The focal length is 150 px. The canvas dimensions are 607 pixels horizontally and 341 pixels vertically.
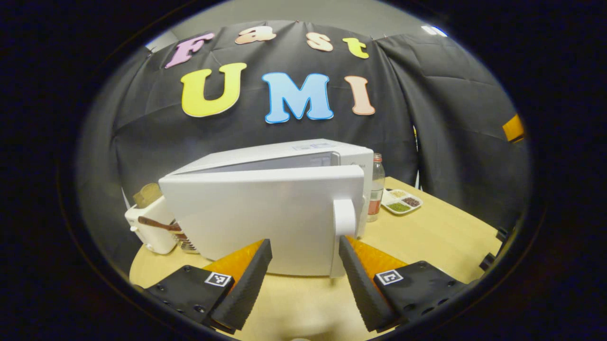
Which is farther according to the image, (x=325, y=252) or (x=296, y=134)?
(x=296, y=134)

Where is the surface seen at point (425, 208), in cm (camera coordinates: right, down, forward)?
(47.3, 15.6, 43.1)

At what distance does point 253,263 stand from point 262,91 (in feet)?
2.485

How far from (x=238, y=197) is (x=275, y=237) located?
0.278 ft

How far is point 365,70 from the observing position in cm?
75.2

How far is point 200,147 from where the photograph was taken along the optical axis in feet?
1.810

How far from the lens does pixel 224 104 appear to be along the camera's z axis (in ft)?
1.834

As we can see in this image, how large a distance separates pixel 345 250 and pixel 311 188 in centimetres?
8.2

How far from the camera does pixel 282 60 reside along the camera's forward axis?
1.981ft

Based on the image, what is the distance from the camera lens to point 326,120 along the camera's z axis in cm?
74.2

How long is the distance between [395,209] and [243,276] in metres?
0.542

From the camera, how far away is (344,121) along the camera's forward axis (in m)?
0.767

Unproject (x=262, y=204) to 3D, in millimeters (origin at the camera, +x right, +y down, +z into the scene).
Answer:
(-50, 43, 173)

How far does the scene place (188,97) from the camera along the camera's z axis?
474 millimetres

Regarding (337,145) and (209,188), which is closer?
(209,188)

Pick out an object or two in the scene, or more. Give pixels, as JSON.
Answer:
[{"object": "toaster", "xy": [151, 230]}]

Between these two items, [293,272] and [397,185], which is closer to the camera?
[293,272]

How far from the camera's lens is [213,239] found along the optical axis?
8.55 inches
